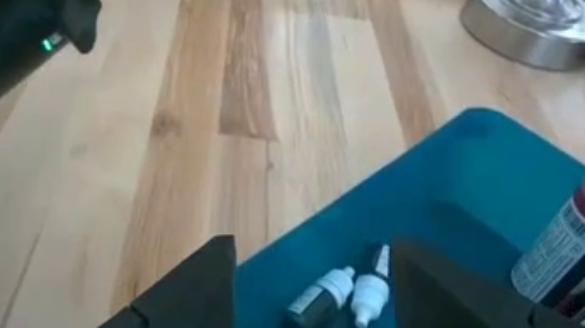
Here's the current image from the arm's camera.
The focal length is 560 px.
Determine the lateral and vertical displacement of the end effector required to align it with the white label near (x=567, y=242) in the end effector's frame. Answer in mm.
141 mm to the right / 77 mm down.

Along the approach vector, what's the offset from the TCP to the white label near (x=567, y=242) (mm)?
144 mm.

